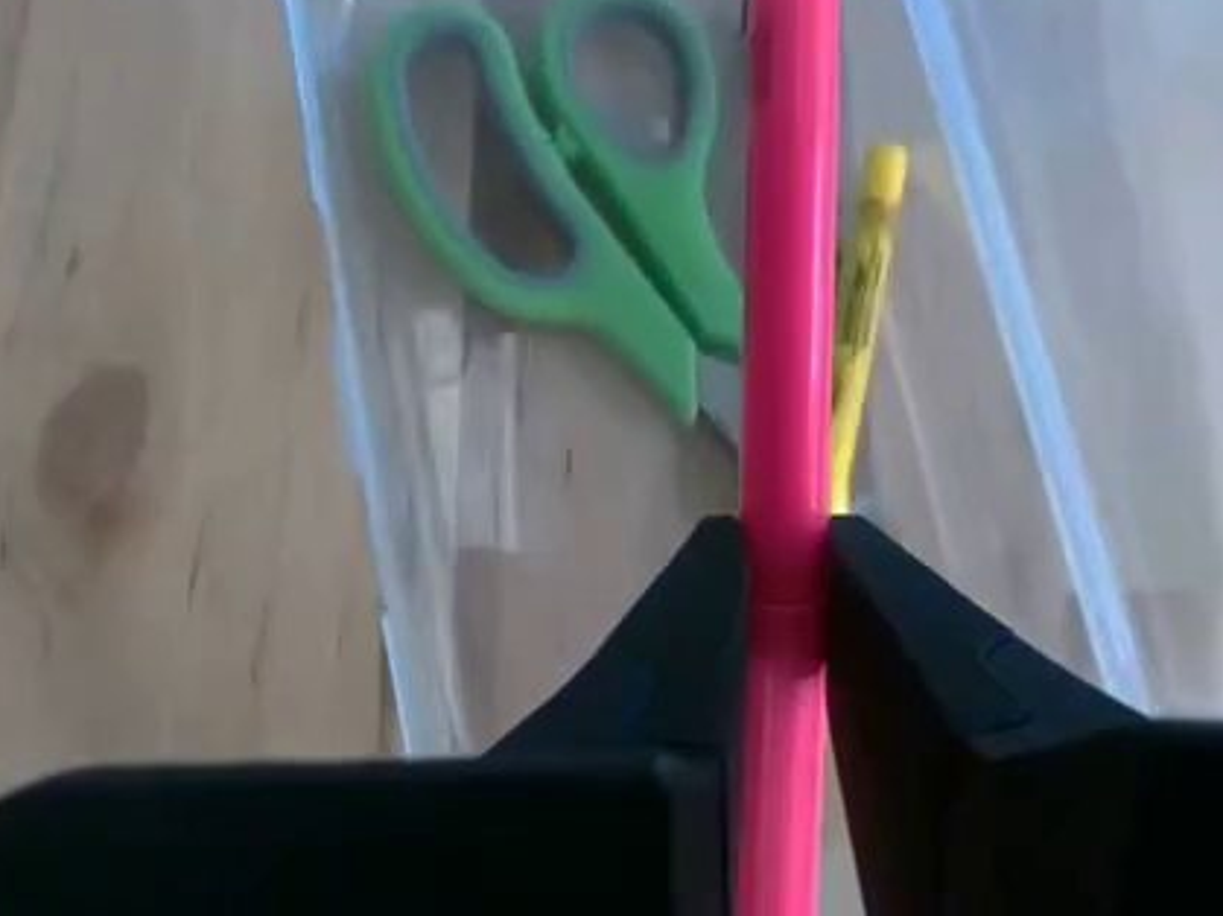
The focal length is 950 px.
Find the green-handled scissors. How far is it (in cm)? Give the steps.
Position in the image: (646, 287)
Edge pixels: (427, 244), (705, 208)
Span in pixels = √((705 − 427)² + (244 − 208)²) = 280 px
True span ≈ 5.7 cm
Depth = focal length × true span / span in pixels = 950 × 5.7 / 280 = 19.3 cm
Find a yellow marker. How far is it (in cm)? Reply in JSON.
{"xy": [865, 255], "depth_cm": 21.0}
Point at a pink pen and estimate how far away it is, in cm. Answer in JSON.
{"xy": [795, 27], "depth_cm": 9.0}
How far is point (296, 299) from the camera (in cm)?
18.4
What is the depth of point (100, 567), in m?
0.164
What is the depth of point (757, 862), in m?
0.083
